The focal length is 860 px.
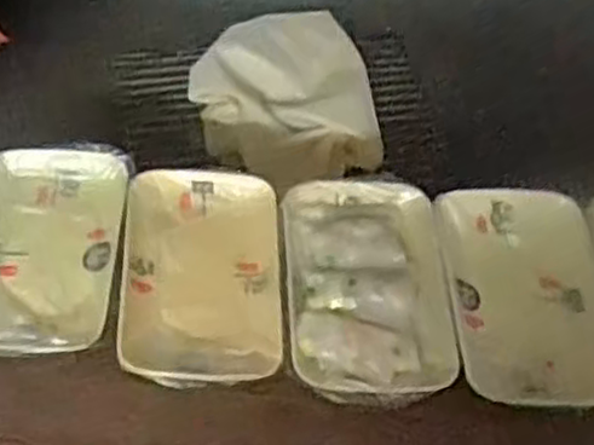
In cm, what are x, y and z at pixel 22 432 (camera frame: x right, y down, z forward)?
(-19.4, 14.8, 58.6)

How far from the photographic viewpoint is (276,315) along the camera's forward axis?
2.116ft

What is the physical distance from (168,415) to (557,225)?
1.138 feet

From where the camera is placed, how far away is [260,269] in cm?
67.1

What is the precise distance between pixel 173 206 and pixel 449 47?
2.039ft

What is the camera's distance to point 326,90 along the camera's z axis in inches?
36.93

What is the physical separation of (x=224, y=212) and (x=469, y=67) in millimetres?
601

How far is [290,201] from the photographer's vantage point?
698 millimetres

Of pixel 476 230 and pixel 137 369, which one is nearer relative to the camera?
pixel 137 369

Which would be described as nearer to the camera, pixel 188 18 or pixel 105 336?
pixel 105 336

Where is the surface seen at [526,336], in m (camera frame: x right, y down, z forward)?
(0.173, 0.087, 0.672)

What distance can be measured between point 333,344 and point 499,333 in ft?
0.442

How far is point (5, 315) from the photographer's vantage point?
2.056 feet

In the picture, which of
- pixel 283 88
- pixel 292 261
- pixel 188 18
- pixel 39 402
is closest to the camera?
pixel 39 402

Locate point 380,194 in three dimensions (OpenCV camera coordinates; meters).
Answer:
(0.066, -0.022, 0.710)

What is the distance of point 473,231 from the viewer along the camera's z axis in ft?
2.359

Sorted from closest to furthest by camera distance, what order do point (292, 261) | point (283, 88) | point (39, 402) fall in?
1. point (39, 402)
2. point (292, 261)
3. point (283, 88)

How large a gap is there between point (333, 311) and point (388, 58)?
64.7 centimetres

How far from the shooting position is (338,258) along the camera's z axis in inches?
25.59

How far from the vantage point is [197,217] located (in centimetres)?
68.9

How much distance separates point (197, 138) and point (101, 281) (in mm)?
333

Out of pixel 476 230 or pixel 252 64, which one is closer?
pixel 476 230

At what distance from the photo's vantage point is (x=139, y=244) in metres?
0.664
